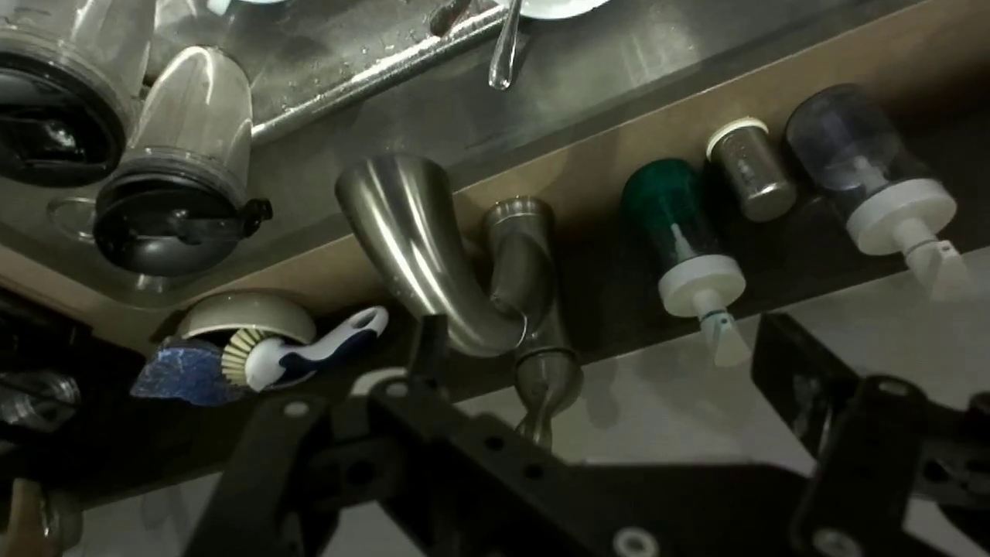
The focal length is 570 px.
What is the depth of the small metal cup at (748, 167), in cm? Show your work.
Real size ≈ 8.1 cm
Opposite edges: (728, 124), (773, 219)
Size in the image = √((773 - 728)² + (219 - 124)²) = 105 px
Depth = focal length × real size / size in the image = 570 × 8.1 / 105 = 44.0 cm
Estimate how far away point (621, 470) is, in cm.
9.5
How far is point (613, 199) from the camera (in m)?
0.485
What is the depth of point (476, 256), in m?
0.523
